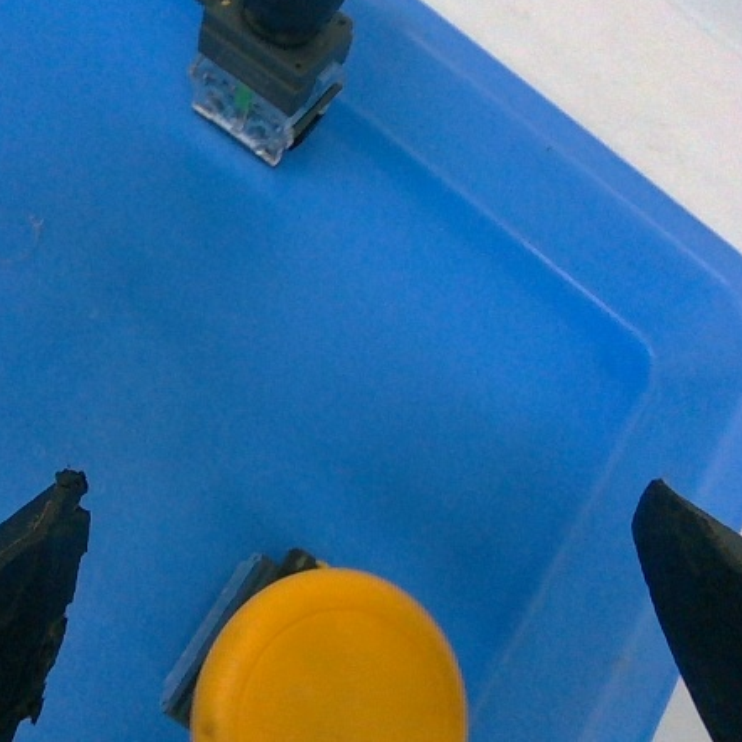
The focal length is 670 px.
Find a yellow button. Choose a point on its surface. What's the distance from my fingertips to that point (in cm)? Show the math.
Where the fingertips would meet: pixel (361, 505), depth ≈ 10.1 cm
Yellow button: pixel (331, 662), depth ≈ 9.0 cm
Ahead = object depth − fingertip depth = 9.0 − 10.1 = -1.1 cm
Right of the fingertips ≈ -0.5 cm
Down from the fingertips ≈ 1.9 cm
Straight-line distance = √(ahead² + right² + down²) = √((-1.1)² + (-0.5)² + 1.9²) = 2.3 cm
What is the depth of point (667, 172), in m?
0.246
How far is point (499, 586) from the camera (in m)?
0.177
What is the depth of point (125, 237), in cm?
18.7
